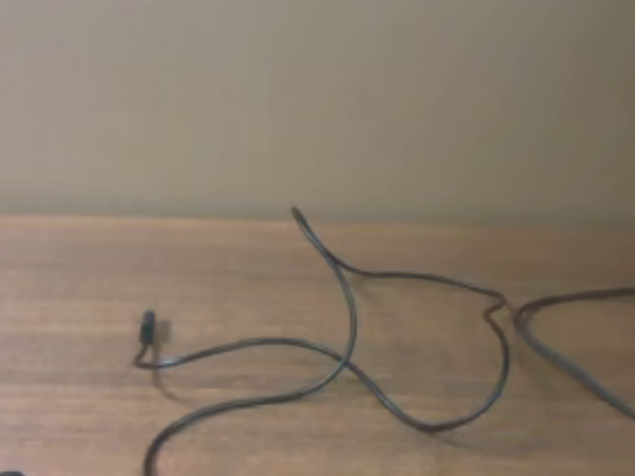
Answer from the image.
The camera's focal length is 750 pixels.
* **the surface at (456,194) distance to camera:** 64 cm
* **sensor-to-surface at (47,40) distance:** 60 cm
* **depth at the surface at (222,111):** 62 cm
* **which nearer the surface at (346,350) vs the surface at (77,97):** the surface at (346,350)
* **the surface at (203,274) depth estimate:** 55 cm
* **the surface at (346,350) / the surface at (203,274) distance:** 14 cm
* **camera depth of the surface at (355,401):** 41 cm
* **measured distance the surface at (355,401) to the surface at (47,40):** 38 cm
